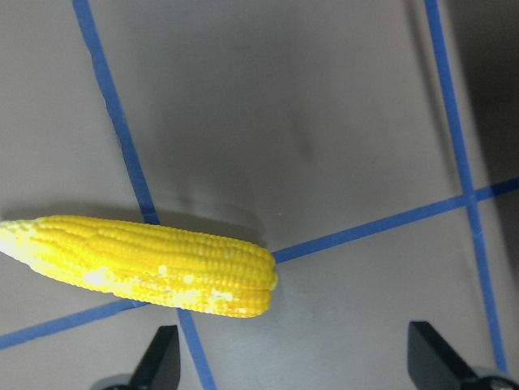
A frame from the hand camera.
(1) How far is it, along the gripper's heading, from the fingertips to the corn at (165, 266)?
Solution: 7.3 centimetres forward.
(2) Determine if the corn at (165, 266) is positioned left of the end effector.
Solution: Yes.
